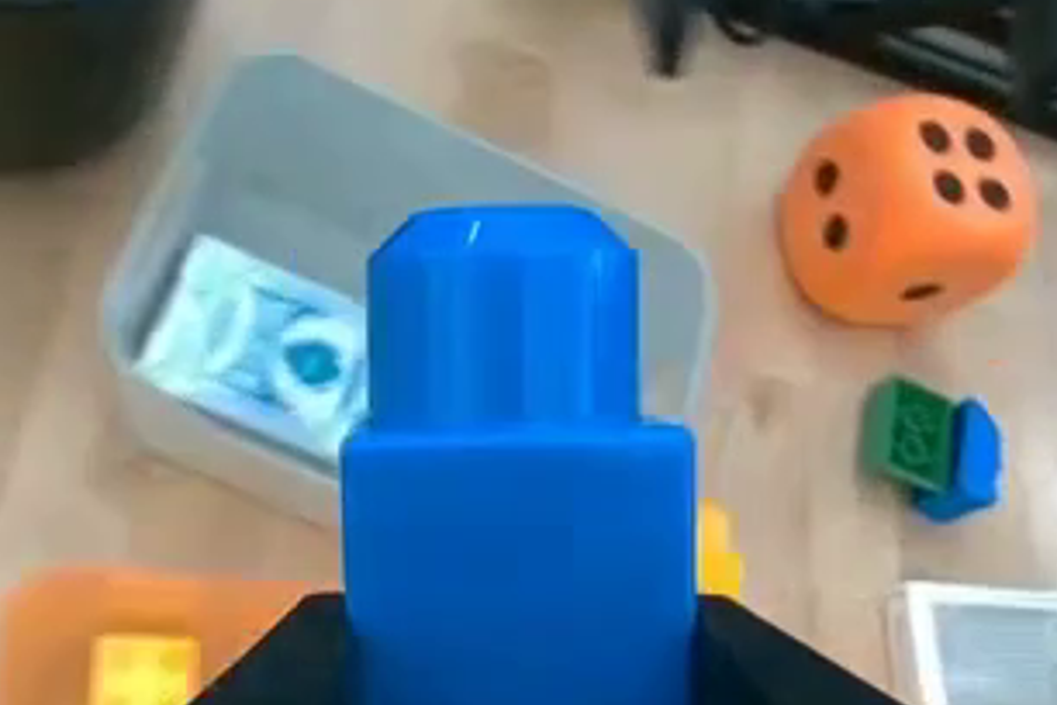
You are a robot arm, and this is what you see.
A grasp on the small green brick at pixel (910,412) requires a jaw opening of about 0.038 m.
